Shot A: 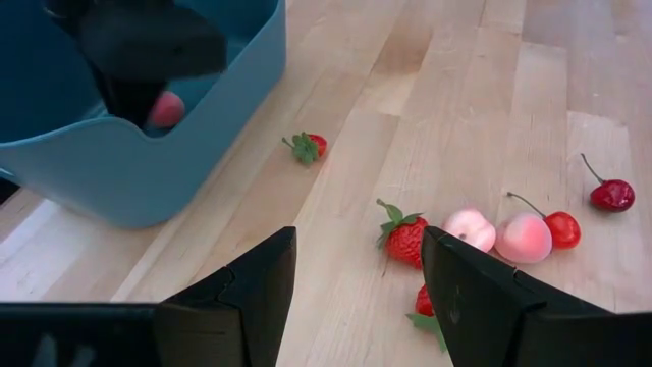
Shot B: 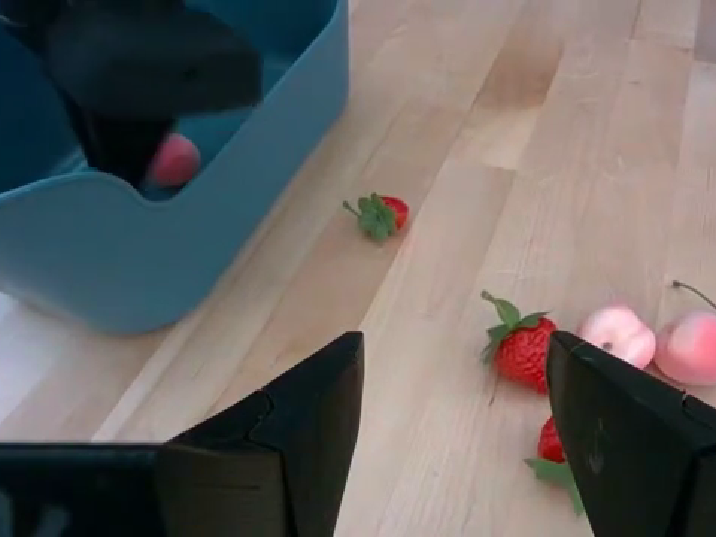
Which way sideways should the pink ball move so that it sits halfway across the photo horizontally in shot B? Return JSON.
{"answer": "left"}
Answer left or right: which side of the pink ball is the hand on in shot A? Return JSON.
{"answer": "left"}
